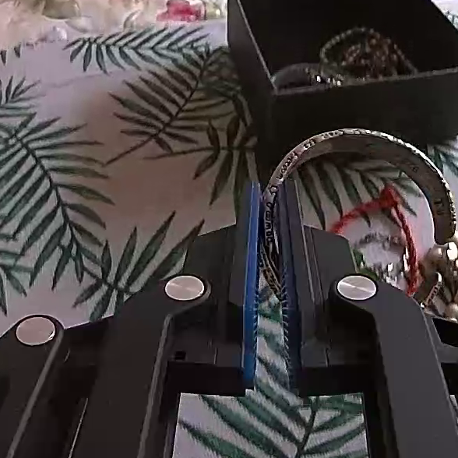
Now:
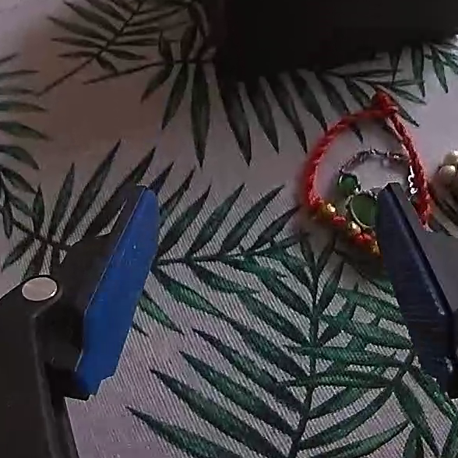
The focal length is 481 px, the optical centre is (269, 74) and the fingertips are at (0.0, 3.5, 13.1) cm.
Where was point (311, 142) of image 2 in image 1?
[329, 224]
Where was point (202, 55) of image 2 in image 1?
[245, 144]
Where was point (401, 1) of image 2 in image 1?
[411, 114]
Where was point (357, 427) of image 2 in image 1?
[347, 442]
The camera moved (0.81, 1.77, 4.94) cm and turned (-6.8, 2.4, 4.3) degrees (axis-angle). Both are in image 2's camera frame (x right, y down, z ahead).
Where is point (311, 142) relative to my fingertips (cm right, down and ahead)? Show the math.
Match in image 1: (329, 224)
Lens distortion: too large to triangulate
Depth by eye ~ 19.2 cm
Right of the camera = (x - centre x) * depth / focal length = (311 - 269) * 19.2 / 481 = 1.7 cm
Down from the camera = (y - centre y) * depth / focal length = (142 - 74) * 19.2 / 481 = 2.7 cm
From the fingertips = (right, down, depth) - fingertips = (1.7, 2.7, 19.2) - (0.0, 3.5, 13.1) = (1.7, -0.8, 6.1) cm
Between the fingers? no
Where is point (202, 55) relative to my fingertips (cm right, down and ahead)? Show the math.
Match in image 1: (245, 144)
Lens distortion: small
Without the rotation = (245, 144) rotated by (6.8, -2.4, -4.3) degrees = (228, 89)
Parallax in y = 89 - 55 = 34 px
Pixels from centre = 89 - 74 = 15 px
Depth = (focal length * move down - pixels from centre * move ahead) / parallax = (481 * 1.77 - 15 * 4.94) / 34 = (851.37 - 74.1) / 34 = 777.27 / 34 = 22.9 cm
Right of the camera = (x - centre x) * depth / focal length = (202 - 269) * 22.9 / 481 = -3.2 cm
Down from the camera = (y - centre y) * depth / focal length = (55 - 74) * 22.9 / 481 = -0.9 cm
From the fingertips = (right, down, depth) - fingertips = (-3.2, -0.9, 22.9) - (0.0, 3.5, 13.1) = (-3.2, -4.4, 9.8) cm
Between the fingers? no
